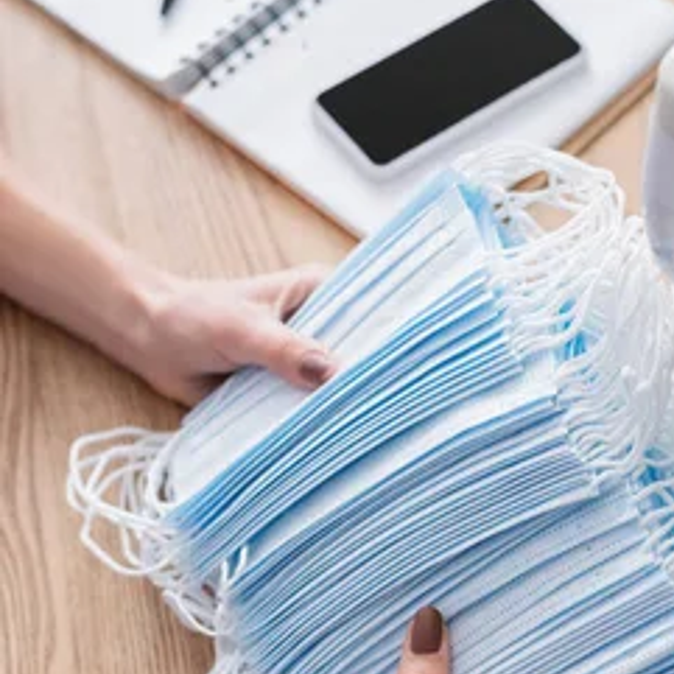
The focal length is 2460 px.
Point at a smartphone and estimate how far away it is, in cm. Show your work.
Pixel: (448, 79)
Edges: (337, 132), (560, 26)
Size in the image = sqrt((560 - 337)^2 + (132 - 26)^2) = 247 px
True size ≈ 12.0 cm
Distance = focal length * true size / size in the image = 2460 * 12.0 / 247 = 119.5 cm
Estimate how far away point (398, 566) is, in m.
1.02
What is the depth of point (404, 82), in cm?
118.8
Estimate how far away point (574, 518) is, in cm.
99.9
